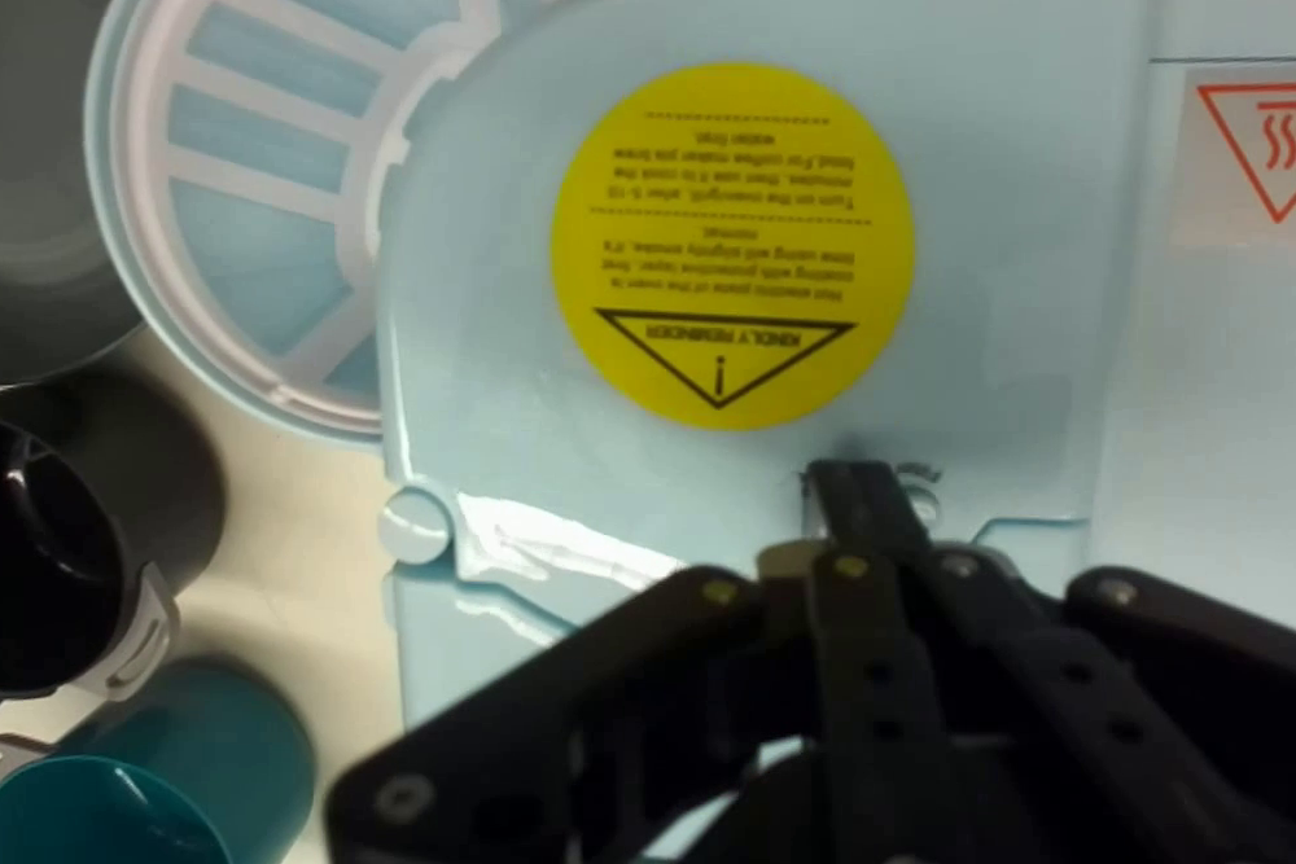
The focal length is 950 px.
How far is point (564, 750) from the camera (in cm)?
9.4
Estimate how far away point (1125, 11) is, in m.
0.157
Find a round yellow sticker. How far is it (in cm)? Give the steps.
Position in the image: (732, 229)
Edge pixels: (732, 64), (732, 429)
Apparent span = 429 - 64 = 365 px
True span ≈ 6.5 cm
Distance from the camera = focal length × true span / apparent span = 950 × 6.5 / 365 = 16.9 cm
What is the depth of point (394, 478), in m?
0.193
